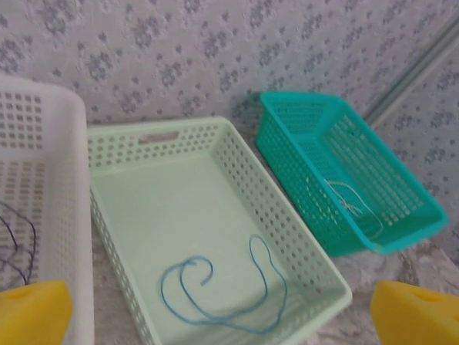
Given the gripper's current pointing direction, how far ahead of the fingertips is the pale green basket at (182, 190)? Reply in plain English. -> Approx. 370 millimetres.
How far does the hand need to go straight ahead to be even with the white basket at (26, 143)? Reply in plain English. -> 322 millimetres in the pointing direction.
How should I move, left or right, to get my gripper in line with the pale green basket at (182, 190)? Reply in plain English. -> left
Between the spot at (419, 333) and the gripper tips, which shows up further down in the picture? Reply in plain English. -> In the picture, the spot at (419, 333) appears further down.
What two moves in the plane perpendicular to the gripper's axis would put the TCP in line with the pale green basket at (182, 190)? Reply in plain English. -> Move the gripper 60 millimetres to the left and 148 millimetres down.
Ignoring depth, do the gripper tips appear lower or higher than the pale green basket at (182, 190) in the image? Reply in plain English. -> In the image, the gripper tips appear lower than the pale green basket at (182, 190).
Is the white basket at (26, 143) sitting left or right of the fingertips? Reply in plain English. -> Left!
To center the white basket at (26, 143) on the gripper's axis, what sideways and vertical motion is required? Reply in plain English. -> To center the white basket at (26, 143) on the tool axis, the gripper moves 265 millimetres to the left and 54 millimetres down.
